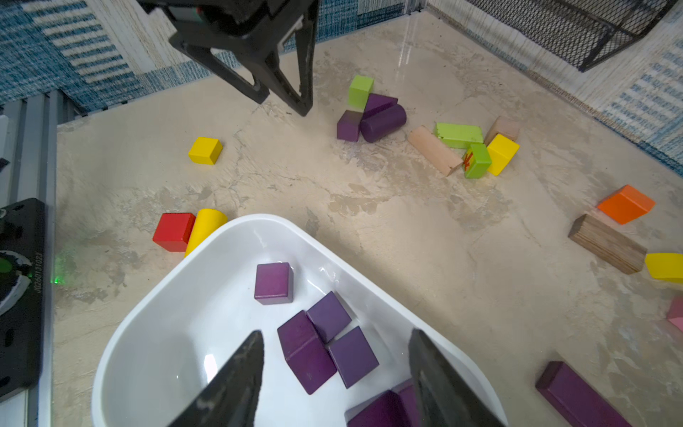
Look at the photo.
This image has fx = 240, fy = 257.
1. What margin of depth does point (56, 174) have over point (68, 265), in m? Roughly is fine.
0.06 meters
2. Quick check: how far is point (575, 239) from the green block at (360, 90), in m? Roughly is fine.
0.31 meters
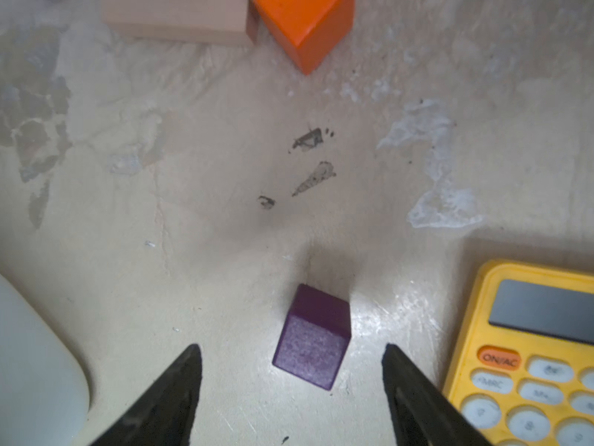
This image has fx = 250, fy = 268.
3. What margin of depth does point (85, 252) have over point (241, 100), in m? Roughly is fine.
0.03 meters
4. Quick check: how far is point (241, 100) from the purple brick at (312, 337), in m? Roughly is fine.
0.12 meters
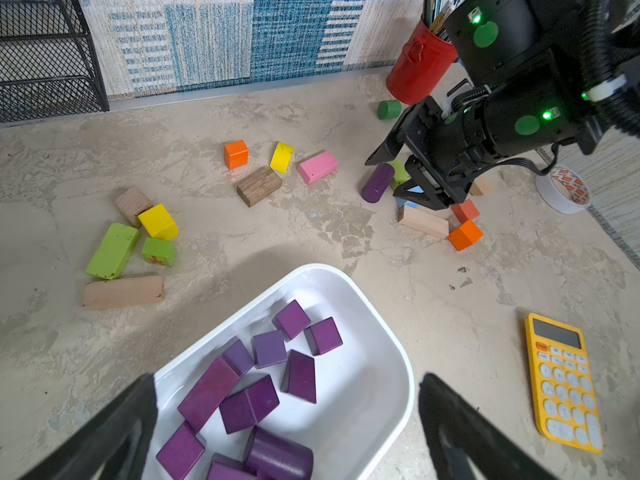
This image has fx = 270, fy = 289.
5. What margin of depth does point (483, 317) have over point (20, 368), in m? Roughly is fine.
0.19 meters
6. Quick check: how far is point (158, 249) from the white storage bin at (371, 374), in m? Roughly is fine.
0.27 meters
